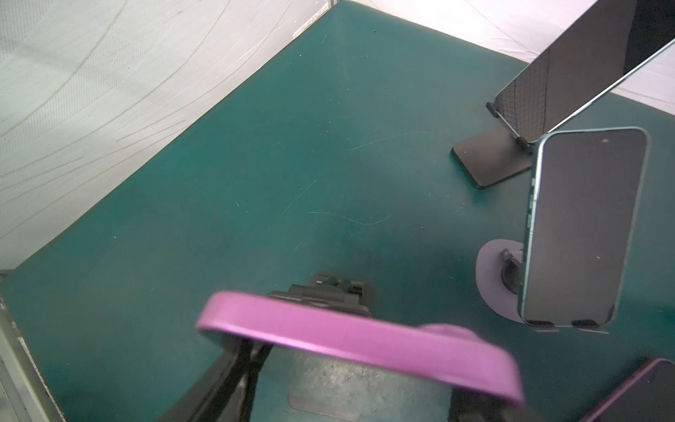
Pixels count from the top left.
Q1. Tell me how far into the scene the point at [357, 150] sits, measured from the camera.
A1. The point at [357, 150] sits about 34.9 centimetres away.

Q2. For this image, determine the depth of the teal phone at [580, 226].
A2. 17.9 centimetres, roughly.

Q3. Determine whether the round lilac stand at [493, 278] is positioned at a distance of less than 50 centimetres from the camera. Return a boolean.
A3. True

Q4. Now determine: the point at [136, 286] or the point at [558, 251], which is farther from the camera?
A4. The point at [136, 286], by depth.

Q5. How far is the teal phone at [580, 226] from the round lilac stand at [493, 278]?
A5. Roughly 10.5 centimetres.

